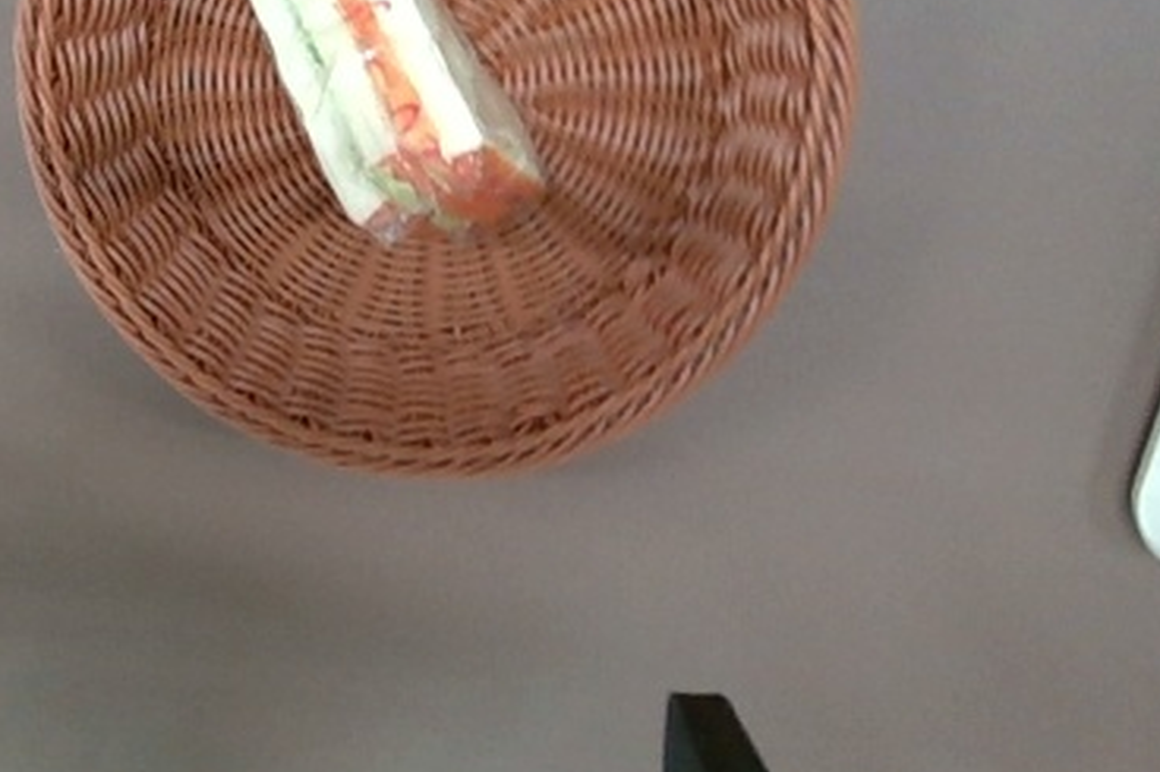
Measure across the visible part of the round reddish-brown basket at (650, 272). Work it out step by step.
Actual size ≈ 29.0 cm
Edges: (17, 53), (855, 53)
Apparent size = 855 - 17 = 838 px
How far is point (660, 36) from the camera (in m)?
0.457
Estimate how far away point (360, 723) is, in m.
0.574
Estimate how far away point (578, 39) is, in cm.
45.5
